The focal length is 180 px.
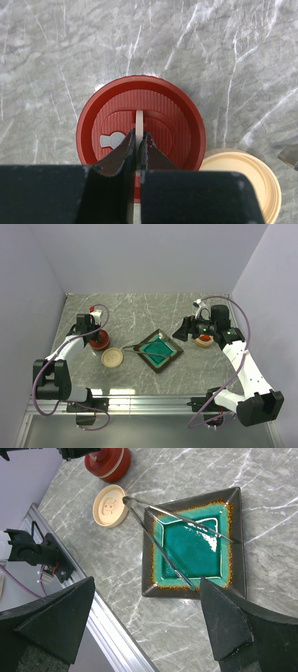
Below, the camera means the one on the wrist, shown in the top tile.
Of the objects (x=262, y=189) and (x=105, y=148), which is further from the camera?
(x=262, y=189)

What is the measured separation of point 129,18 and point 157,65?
64 mm

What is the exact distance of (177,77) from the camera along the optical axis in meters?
0.216

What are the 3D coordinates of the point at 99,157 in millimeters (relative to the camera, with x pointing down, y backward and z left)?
(39, -163, 44)

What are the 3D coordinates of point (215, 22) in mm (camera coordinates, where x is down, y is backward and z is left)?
(-104, -208, -77)

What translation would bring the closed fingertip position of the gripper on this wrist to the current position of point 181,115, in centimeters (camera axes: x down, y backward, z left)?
(-1.6, -1.5, -3.5)

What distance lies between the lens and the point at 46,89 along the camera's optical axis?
226 millimetres

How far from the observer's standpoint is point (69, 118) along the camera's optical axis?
22.8 cm

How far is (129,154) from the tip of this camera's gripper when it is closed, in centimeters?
5.4

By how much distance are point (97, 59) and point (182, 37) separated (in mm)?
104

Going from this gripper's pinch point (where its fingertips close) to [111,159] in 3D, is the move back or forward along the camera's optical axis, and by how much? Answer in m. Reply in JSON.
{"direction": "back", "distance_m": 0.062}

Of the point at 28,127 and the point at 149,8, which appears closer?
the point at 149,8

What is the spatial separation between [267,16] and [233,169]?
0.180 metres

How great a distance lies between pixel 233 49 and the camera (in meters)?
0.210

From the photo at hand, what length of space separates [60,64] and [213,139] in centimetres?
20.8

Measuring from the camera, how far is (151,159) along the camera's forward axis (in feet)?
0.285

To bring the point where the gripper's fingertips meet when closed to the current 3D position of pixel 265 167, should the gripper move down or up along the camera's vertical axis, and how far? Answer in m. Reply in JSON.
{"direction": "down", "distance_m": 0.044}

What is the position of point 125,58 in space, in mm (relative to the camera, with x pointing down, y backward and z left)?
(-65, -217, 28)

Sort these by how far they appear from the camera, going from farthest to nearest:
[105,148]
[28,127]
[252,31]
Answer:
[28,127]
[252,31]
[105,148]

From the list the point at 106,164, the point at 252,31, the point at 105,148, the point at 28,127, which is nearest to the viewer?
the point at 106,164

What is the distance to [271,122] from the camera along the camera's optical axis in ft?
0.712

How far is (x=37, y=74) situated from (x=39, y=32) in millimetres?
50

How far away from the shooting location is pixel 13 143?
0.773ft

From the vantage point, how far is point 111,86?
152 millimetres

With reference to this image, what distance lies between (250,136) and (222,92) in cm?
6.4

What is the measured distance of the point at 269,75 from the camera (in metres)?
0.211
